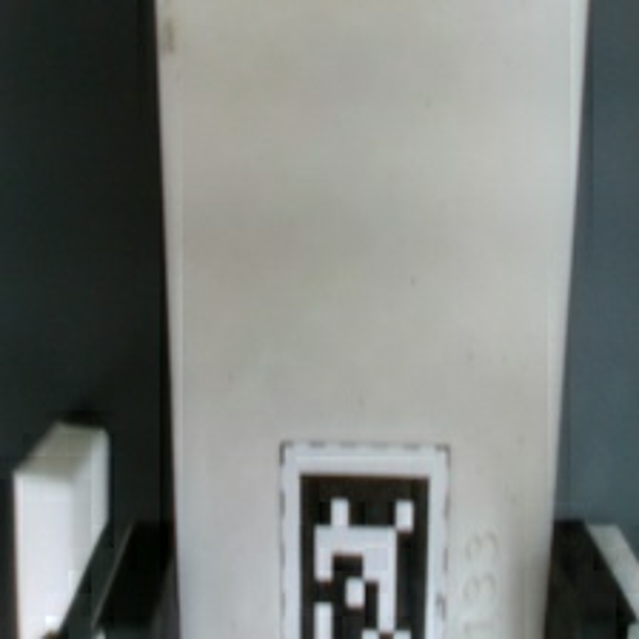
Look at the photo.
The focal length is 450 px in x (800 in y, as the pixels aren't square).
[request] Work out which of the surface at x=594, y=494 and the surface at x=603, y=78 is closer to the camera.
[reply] the surface at x=603, y=78
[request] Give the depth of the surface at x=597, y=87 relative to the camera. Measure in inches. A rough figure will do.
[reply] 7 inches
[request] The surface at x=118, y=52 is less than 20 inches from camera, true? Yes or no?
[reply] yes
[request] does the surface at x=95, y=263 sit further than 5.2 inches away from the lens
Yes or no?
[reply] yes
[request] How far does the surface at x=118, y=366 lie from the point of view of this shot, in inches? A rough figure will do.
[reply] 7 inches
